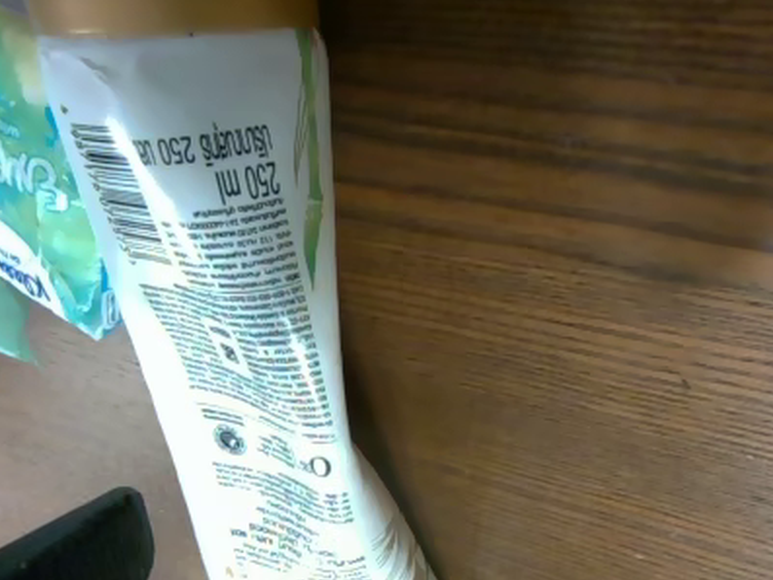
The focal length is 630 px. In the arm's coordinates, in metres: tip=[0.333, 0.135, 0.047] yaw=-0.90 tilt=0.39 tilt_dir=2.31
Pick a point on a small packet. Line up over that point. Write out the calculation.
Small packet: at (18, 215)
Where the gripper would land: (554, 354)
Offset right in the picture: about -0.120 m
Offset up in the picture: about 0.025 m
Picture right, in the arm's axes = (cos(yaw), sin(yaw)) = (cos(-0.90), sin(-0.90)) = (0.622, -0.783)
Picture up, in the arm's axes = (-sin(yaw), cos(yaw)) = (0.783, 0.622)
Move = offset right * picture right + offset up * picture up = -0.120 * (0.622, -0.783) + 0.025 * (0.783, 0.622) = (-0.055, 0.110) m
Goal = tip + move = (0.333, 0.135) + (-0.055, 0.110) = (0.278, 0.245) m
Length of the move = sqrt((-0.055)^2 + 0.110^2) = 0.123 m
Already lined up (within 0.02 m)? 0.123 >= 0.02, so no
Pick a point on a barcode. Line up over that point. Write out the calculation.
Barcode: at (108, 168)
Where the gripper would land: (554, 354)
Offset right in the picture: about -0.064 m
Offset up in the picture: about 0.046 m
Picture right, in the arm's axes = (cos(yaw), sin(yaw)) = (cos(-0.90), sin(-0.90)) = (0.622, -0.783)
Picture up, in the arm's axes = (-sin(yaw), cos(yaw)) = (0.783, 0.622)
Move = offset right * picture right + offset up * picture up = -0.064 * (0.622, -0.783) + 0.046 * (0.783, 0.622) = (-0.004, 0.079) m
Goal = tip + move = (0.333, 0.135) + (-0.004, 0.079) = (0.329, 0.214) m
Length of the move = sqrt((-0.004)^2 + 0.079^2) = 0.079 m
Already lined up (within 0.02 m)? 0.079 >= 0.02, so no
